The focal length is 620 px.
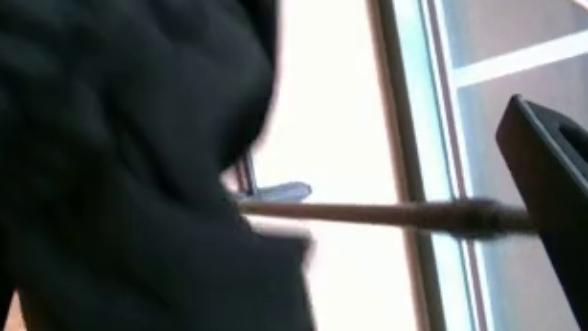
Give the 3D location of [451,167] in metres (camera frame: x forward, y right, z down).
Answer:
(1.269, 0.303, 0.003)

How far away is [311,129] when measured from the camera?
122.1 centimetres

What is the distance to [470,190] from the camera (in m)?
1.274

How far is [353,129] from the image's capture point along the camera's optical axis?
125.1 centimetres

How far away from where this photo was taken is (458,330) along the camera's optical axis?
1.285 meters

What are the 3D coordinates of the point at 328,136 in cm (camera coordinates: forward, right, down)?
(123.3, 6.1, -5.7)

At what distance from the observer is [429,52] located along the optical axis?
127.5 cm

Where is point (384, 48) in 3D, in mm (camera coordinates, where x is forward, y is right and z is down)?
(1285, 176, -239)

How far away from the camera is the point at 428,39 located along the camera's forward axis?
1.272 m

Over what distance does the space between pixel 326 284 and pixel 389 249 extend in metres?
0.148

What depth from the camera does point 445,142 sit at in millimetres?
1278

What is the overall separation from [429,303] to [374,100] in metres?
0.426

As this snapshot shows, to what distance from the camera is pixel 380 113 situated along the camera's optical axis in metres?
1.272

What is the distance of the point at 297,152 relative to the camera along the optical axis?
3.970 ft
